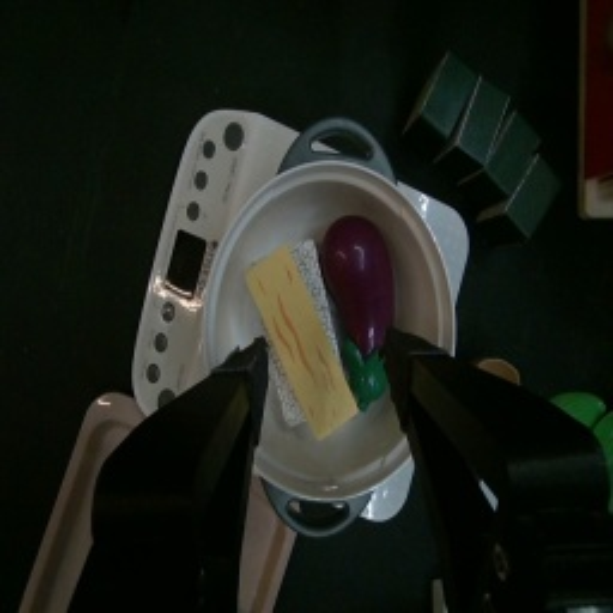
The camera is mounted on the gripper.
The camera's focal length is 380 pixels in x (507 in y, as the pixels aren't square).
Question: Does the photo show a glossy purple eggplant?
Answer: yes

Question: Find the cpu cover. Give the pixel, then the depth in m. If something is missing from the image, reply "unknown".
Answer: unknown

